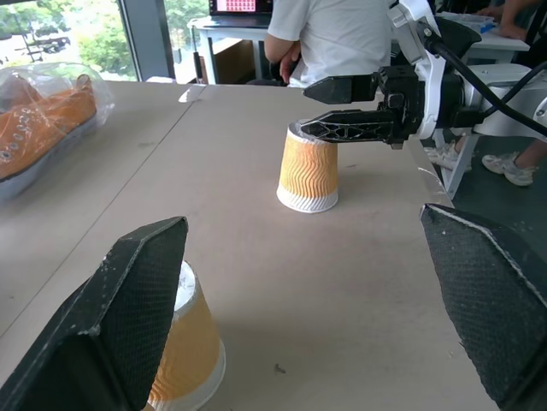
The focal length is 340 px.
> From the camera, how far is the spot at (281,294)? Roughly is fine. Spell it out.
Eleven inches.
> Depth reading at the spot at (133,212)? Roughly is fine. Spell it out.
Fourteen inches.
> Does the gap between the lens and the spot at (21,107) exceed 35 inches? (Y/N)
N.
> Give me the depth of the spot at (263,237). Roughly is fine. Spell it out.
Thirteen inches.
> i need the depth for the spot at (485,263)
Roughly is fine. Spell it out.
Three inches.
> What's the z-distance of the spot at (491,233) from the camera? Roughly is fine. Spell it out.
Three inches.
